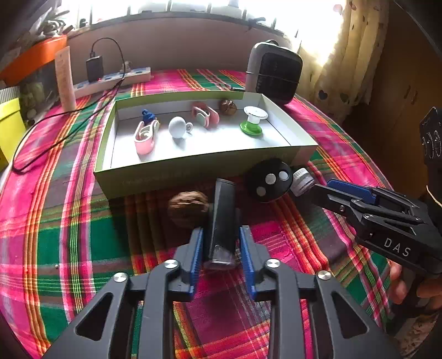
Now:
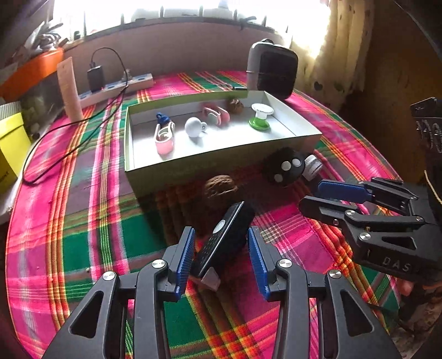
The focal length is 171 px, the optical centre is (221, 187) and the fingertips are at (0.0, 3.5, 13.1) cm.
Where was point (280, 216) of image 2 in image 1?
[259, 234]
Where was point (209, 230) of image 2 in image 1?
[171, 244]
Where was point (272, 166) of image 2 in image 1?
[255, 178]
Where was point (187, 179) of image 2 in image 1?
[163, 185]
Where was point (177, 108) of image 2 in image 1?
[166, 105]
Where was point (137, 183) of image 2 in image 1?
[108, 184]
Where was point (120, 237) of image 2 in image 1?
[88, 239]
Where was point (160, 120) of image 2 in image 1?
[145, 117]
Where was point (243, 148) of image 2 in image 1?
[229, 154]
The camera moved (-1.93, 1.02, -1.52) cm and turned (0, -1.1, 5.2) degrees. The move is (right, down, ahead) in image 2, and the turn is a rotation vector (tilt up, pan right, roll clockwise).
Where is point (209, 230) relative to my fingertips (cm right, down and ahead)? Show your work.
Same point in image 1: (171, 244)
Lens distortion: too large to triangulate
Depth by eye ≈ 13.8 cm
Right of the camera = (x - centre x) × depth / focal length = (209 - 221) × 13.8 / 171 = -1.0 cm
Down from the camera = (y - centre y) × depth / focal length = (230 - 187) × 13.8 / 171 = 3.5 cm
Offset = (right, down, depth) - fingertips = (-1.0, 3.5, 13.8) - (0.0, 3.5, 13.1) = (-1.0, 0.0, 0.7) cm
Between the fingers? maybe
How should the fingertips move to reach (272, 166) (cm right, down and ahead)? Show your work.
Same point in image 1: (255, 178)
Lens distortion: too large to triangulate
Depth by eye ≈ 17.5 cm
Right of the camera ≈ 5.5 cm
Down from the camera ≈ -2.2 cm
Offset = (right, down, depth) - fingertips = (5.5, -2.2, 17.5) - (0.0, 3.5, 13.1) = (5.5, -5.7, 4.4) cm
Between the fingers? no
